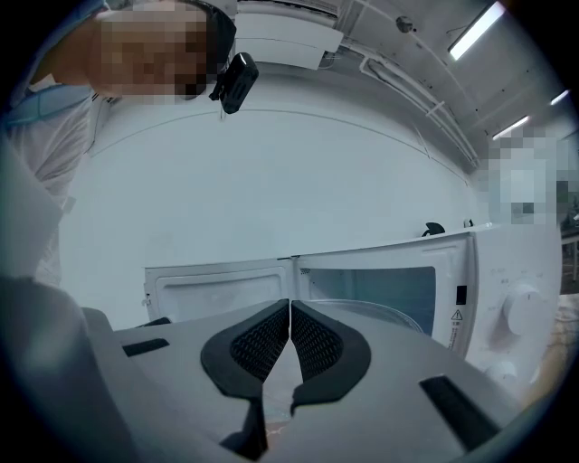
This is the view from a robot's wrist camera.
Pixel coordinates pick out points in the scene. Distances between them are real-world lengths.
The vector from point (371, 136) to point (310, 174) has a length of 0.899 m.
The vector from point (393, 258) to point (322, 281) has a length of 0.270 m.
The vector from point (225, 231) to point (210, 160) has a length of 0.465 m.
In this image, the depth of point (371, 136) is roughly 1.054 m.
Point (210, 160) lies at roughly 0.724 m from the camera.
The depth of point (322, 281) is 0.393 m.
As far as I can tell, point (264, 153) is 0.796 m from the camera.
The distance from the camera to point (393, 258) is 0.152 m.
